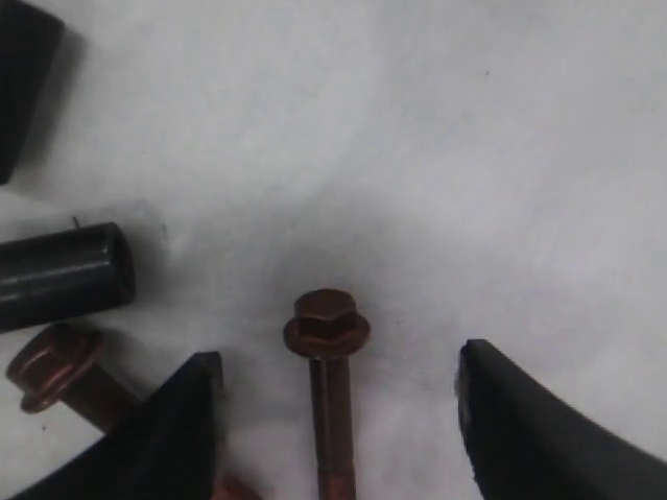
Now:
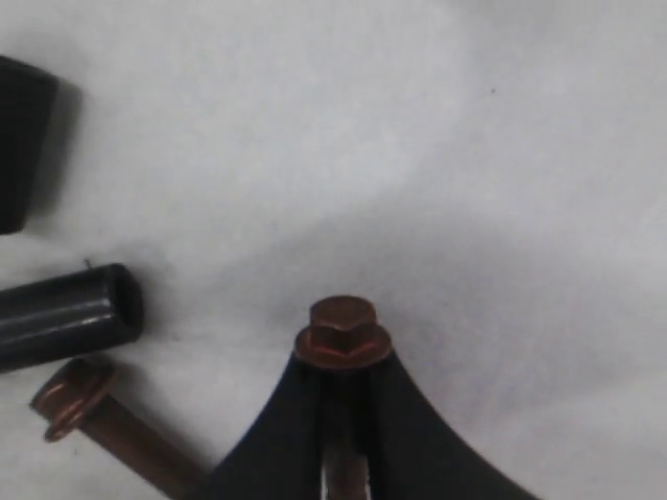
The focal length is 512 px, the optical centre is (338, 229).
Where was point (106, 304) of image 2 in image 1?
[107, 265]
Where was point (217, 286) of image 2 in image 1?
[212, 252]
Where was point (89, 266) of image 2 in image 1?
[77, 226]
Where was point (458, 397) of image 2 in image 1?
[434, 364]
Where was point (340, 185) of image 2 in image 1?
[343, 155]
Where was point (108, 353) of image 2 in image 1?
[93, 318]
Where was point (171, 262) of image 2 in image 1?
[167, 225]
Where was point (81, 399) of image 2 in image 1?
[68, 366]
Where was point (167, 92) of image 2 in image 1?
[177, 46]
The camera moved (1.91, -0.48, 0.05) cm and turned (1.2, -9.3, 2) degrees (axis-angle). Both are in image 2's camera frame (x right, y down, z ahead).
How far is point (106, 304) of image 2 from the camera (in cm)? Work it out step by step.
Match in image 1: (107, 265)
Lens distortion: small
Corrected for the turn = (107, 265) rotated by (-1.2, 9.3, -2) degrees = (202, 280)
Parallax in x = 202 - 106 = 96 px
Pixels from centre = 202 - 338 = -136 px
Depth = (focal length * move right - pixels from centre * move ahead) / parallax = (512 * 1.91 - (-136) * 0.05) / 96 = (977.92 - (-6.8)) / 96 = 984.72 / 96 = 10.3 cm
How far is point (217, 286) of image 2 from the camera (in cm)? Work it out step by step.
Match in image 1: (212, 252)
Lens distortion: small
Corrected for the turn = (212, 252) rotated by (-1.2, 9.3, -2) degrees = (298, 265)
Parallax in x = 298 - 217 = 81 px
Pixels from centre = 298 - 338 = -40 px
Depth = (focal length * move right - pixels from centre * move ahead) / parallax = (512 * 1.91 - (-40) * 0.05) / 81 = (977.92 - (-2)) / 81 = 979.92 / 81 = 12.1 cm
